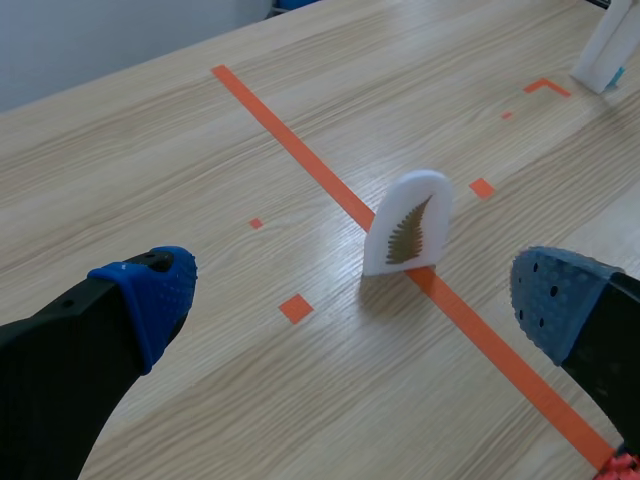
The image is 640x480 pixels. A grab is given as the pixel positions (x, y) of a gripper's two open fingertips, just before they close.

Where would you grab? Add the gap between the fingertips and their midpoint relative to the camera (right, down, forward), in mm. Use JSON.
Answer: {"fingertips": [[381, 180], [476, 221]], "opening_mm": 72, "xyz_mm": [74, -34, 279]}

